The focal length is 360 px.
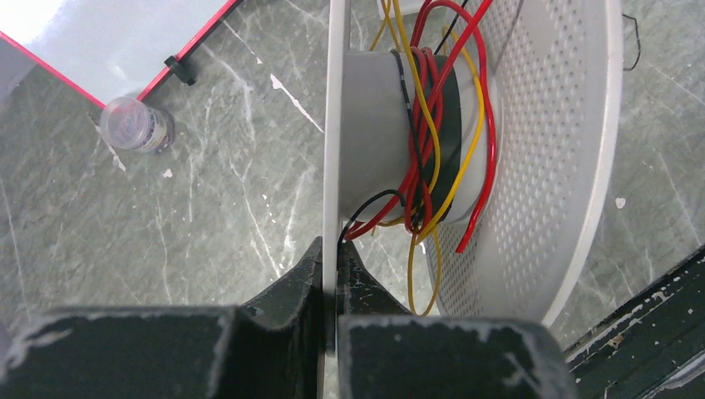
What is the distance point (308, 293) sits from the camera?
8.6cm

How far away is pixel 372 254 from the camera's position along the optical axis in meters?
0.39

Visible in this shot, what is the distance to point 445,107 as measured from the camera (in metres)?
0.14

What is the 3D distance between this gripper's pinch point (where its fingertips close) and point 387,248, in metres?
0.24

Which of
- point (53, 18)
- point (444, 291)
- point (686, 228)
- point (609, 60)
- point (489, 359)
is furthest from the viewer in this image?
point (53, 18)

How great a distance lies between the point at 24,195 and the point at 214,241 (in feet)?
1.00

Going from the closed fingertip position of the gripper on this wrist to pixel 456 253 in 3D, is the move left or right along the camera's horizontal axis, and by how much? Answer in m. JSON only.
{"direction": "right", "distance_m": 0.055}

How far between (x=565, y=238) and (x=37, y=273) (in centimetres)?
62.7

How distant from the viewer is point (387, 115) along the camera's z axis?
0.440 ft

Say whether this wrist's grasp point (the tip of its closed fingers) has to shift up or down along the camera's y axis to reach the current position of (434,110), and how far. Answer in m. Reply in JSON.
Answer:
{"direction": "up", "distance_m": 0.052}

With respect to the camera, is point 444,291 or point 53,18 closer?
point 444,291

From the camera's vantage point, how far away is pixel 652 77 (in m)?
0.35

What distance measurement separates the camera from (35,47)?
0.38 meters

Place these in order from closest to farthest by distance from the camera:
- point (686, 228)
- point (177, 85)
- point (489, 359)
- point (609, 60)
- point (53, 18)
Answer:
1. point (489, 359)
2. point (609, 60)
3. point (686, 228)
4. point (53, 18)
5. point (177, 85)

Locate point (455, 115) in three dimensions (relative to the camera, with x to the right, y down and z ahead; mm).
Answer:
(40, -33, 137)

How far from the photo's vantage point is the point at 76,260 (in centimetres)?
47.2

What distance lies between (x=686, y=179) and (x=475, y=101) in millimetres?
330

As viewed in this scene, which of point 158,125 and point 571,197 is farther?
point 158,125

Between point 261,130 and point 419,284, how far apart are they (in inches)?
9.96

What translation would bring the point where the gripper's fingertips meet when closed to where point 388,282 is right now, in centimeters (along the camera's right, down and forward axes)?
(4.6, 6.9, 23.6)

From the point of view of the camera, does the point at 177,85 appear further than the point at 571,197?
Yes

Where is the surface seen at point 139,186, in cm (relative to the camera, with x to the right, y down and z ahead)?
(-27.3, -2.0, 45.9)

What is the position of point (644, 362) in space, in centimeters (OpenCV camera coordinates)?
(27.3, 15.0, 33.0)

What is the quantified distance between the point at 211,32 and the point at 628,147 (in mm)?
486

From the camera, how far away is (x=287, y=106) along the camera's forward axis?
42.3cm

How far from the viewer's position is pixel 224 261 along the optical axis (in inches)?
16.81

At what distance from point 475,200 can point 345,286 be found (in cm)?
7.9
